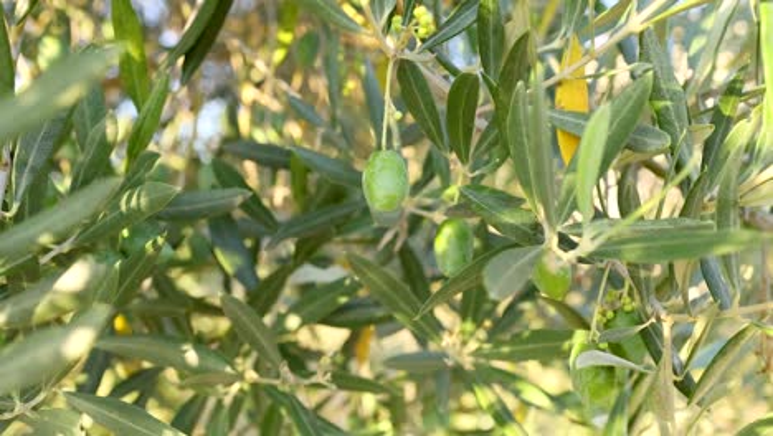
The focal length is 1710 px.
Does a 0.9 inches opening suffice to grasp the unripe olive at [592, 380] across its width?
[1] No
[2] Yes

2

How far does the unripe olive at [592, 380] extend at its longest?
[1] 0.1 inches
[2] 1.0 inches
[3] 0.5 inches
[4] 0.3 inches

2

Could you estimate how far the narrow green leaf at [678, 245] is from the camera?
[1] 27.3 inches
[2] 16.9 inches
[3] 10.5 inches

2

